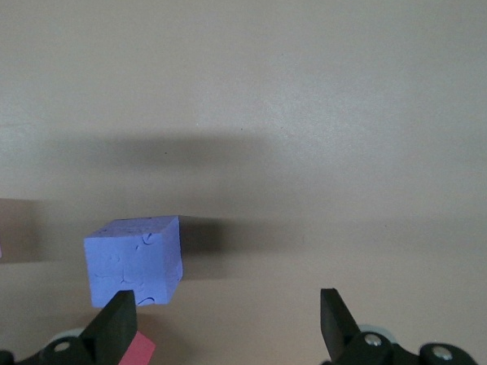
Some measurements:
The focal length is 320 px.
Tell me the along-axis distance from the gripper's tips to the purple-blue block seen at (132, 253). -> 8.4 cm
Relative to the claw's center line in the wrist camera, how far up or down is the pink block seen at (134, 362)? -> Down by 11.9 cm
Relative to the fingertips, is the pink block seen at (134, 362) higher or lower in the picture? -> Lower
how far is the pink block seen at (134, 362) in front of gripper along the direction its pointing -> 10.8 cm
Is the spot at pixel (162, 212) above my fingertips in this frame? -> Yes
